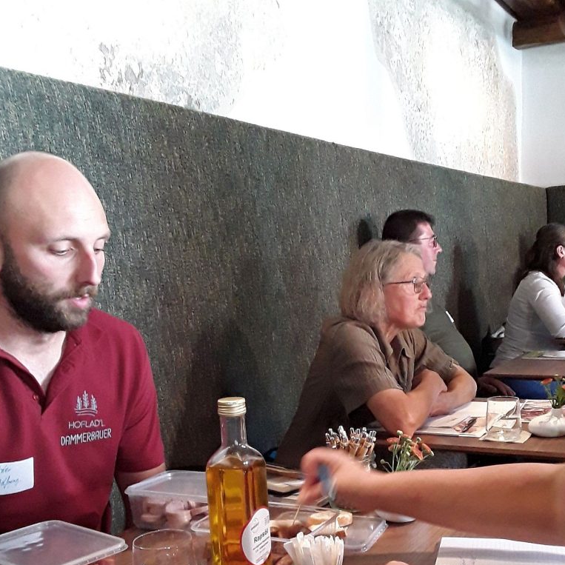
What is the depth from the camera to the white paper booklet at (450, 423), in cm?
237.9
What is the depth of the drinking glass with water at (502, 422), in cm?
220.3
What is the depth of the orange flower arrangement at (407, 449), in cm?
150.6
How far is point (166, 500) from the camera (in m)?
1.420
